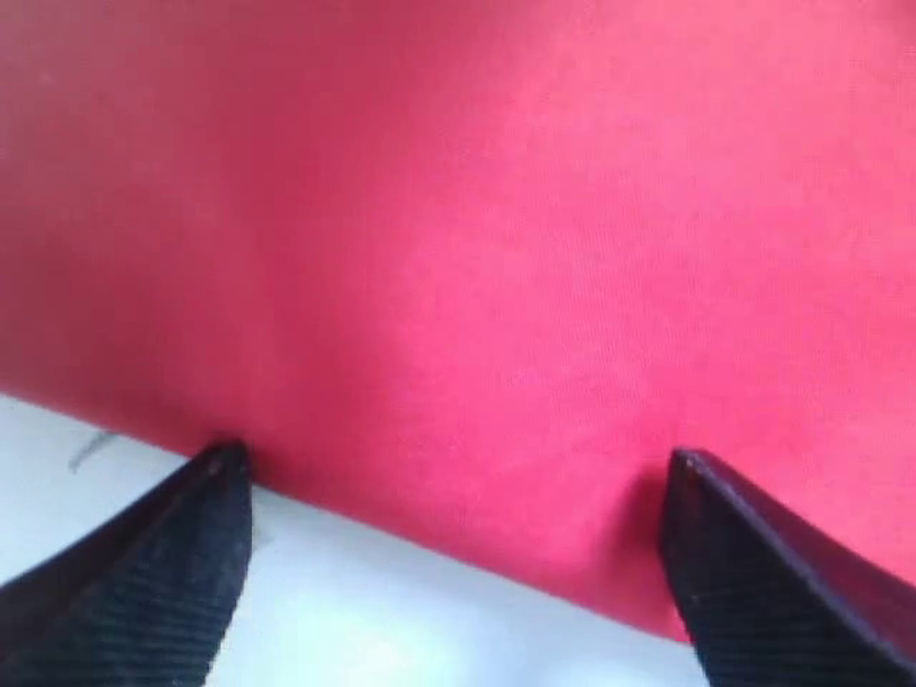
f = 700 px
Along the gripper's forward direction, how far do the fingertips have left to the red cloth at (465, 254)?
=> roughly 1.0 cm
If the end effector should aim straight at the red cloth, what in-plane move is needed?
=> 0.0 cm right, 4.0 cm up
